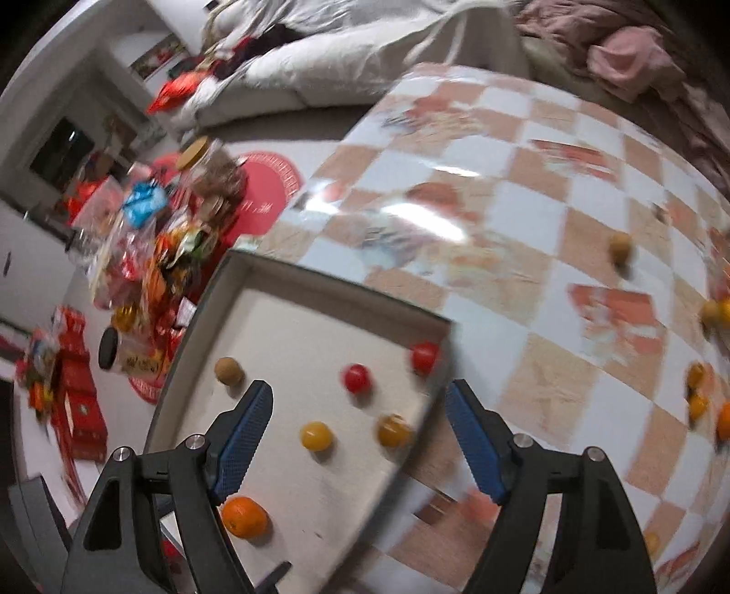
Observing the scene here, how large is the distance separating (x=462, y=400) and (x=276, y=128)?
5.927ft

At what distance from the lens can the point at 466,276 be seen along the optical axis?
19.8cm

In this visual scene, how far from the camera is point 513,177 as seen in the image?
21.1 cm

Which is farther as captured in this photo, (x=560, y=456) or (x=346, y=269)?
(x=346, y=269)

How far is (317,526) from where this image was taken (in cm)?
16.3

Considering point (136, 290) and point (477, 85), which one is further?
point (136, 290)

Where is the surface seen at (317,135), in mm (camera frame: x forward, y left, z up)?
(1219, 206, 894)

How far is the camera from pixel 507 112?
9.43 inches

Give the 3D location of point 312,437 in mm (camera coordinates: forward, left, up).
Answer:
(170, 30, -83)

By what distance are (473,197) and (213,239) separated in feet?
1.55

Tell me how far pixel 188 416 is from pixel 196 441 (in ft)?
0.69

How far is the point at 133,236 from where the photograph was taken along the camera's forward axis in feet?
1.69

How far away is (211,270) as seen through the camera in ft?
1.66

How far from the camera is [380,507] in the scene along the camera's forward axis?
161mm

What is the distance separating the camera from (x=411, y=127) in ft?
0.90

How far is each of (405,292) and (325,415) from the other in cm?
10.9

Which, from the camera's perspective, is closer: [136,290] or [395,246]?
[395,246]
